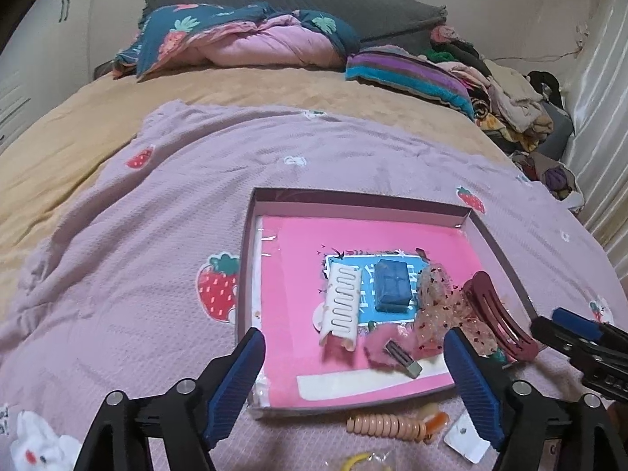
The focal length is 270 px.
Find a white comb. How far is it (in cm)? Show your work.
Location: (342, 305)
Opposite edges: (324, 304), (358, 309)
Apparent size = √((358 - 324)² + (309 - 304)²) = 34 px
Physical size ≈ 2.7 cm
Distance from the camera = focal length × physical size / apparent size = 270 × 2.7 / 34 = 21.4 cm
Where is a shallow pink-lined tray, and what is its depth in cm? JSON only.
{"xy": [307, 375], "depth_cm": 20.2}
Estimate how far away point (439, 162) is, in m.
0.526
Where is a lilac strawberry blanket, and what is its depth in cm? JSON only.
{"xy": [120, 239], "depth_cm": 21.9}
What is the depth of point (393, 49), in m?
1.019
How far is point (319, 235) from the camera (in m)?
0.307
